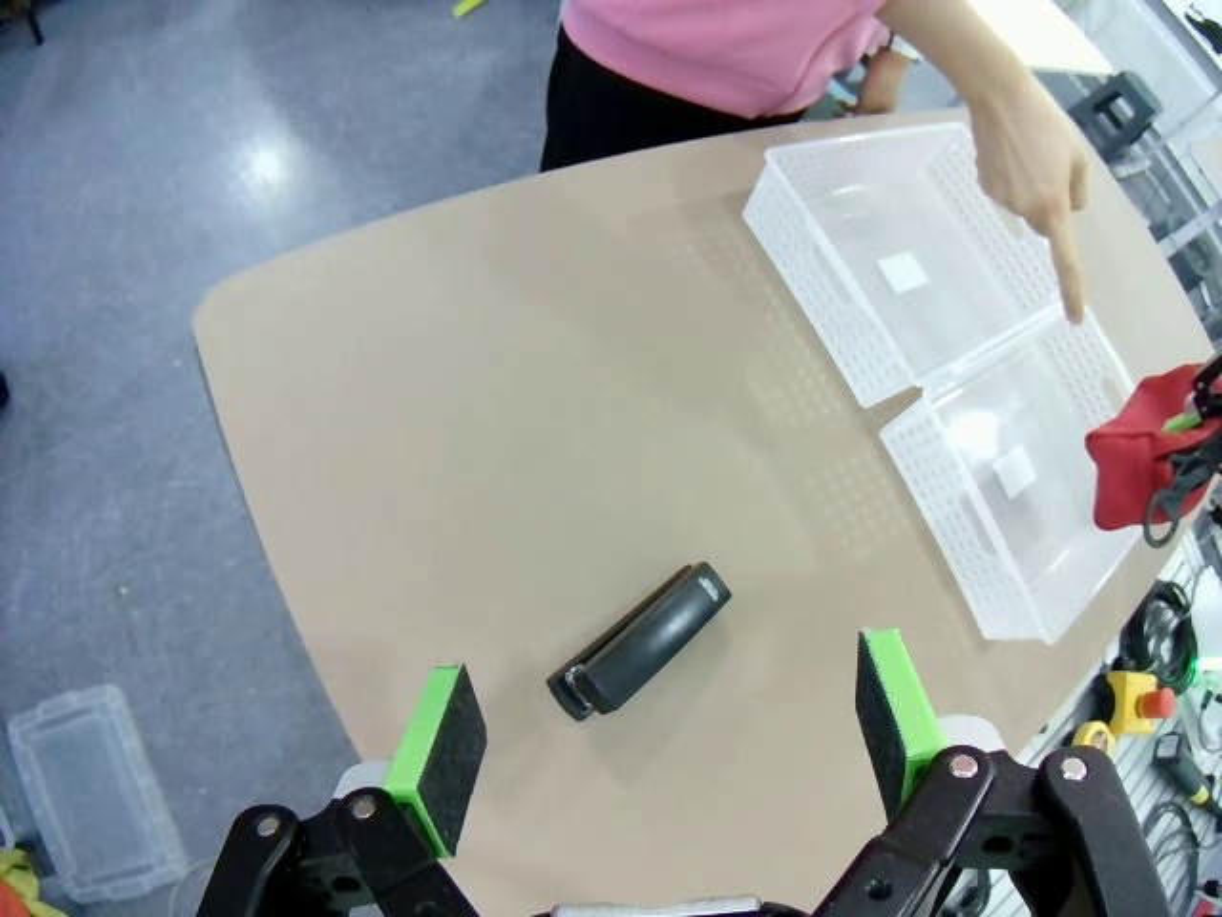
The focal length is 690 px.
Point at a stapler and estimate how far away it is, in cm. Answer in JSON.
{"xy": [640, 640], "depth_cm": 37.8}
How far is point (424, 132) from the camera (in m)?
1.591
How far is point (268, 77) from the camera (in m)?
1.539
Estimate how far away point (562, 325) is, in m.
0.478
